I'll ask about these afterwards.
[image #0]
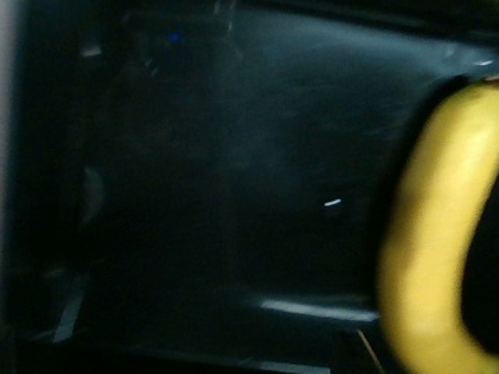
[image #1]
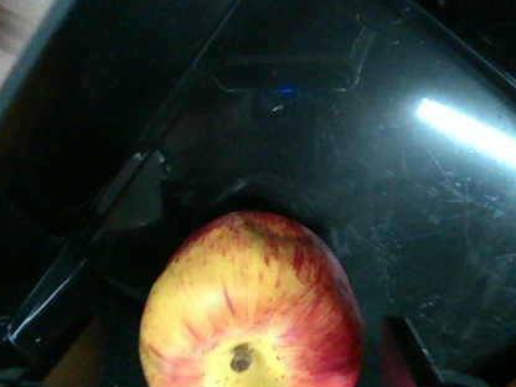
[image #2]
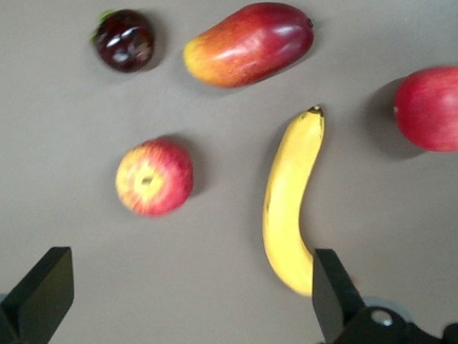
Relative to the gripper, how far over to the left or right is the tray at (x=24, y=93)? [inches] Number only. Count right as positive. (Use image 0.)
-2.3

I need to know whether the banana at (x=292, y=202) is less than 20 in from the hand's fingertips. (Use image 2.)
Yes

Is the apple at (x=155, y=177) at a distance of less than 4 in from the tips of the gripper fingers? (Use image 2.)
No

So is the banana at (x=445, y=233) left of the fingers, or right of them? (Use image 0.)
right

